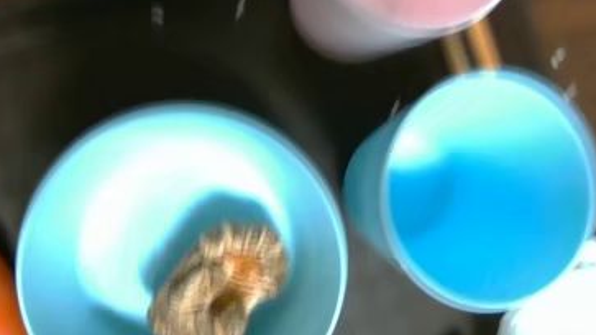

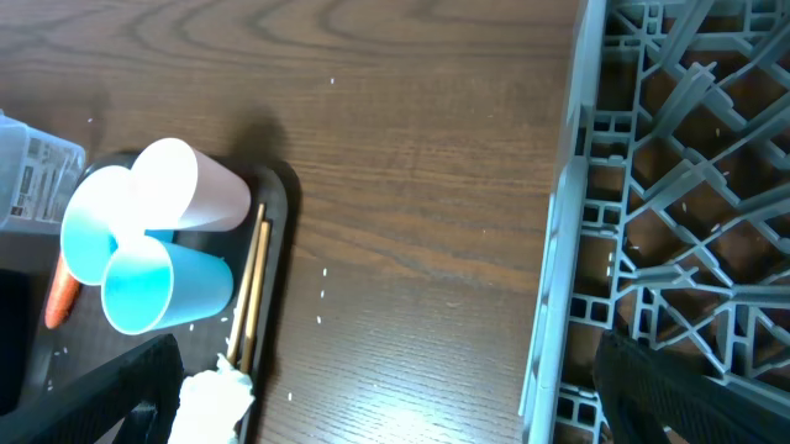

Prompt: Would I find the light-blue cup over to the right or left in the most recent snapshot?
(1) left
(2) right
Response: 1

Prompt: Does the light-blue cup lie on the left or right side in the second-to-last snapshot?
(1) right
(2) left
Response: 1

